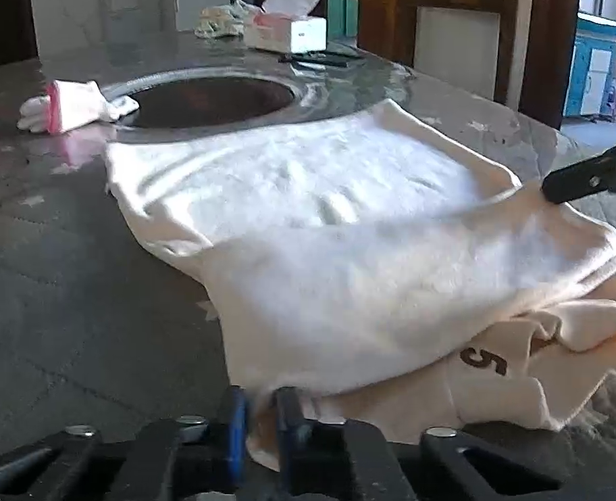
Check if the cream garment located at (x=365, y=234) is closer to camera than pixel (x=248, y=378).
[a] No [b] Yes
[a]
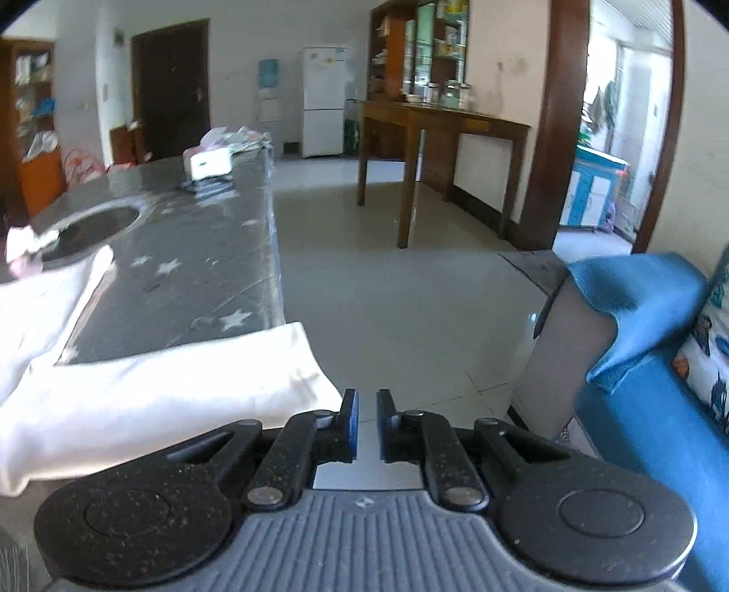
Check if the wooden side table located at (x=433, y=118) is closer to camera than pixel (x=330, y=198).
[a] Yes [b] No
[a]
